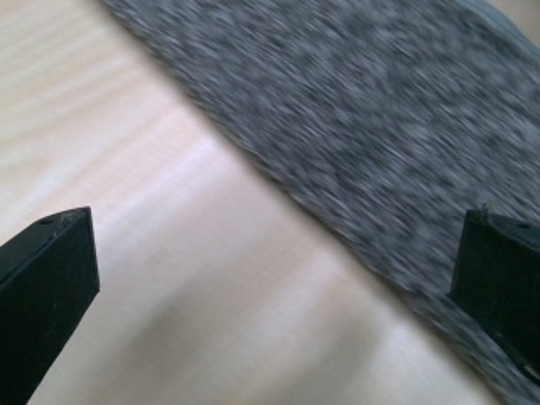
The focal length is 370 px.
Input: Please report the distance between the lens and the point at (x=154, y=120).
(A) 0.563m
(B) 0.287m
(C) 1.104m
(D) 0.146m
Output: D
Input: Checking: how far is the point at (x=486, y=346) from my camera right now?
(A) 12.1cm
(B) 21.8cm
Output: A
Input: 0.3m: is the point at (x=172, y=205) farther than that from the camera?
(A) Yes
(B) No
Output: B
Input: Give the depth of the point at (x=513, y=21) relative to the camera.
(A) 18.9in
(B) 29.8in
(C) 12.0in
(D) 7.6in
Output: D
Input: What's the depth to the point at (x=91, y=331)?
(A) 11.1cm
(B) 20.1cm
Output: A
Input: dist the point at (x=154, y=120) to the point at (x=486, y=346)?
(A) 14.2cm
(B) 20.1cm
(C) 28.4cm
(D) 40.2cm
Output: A
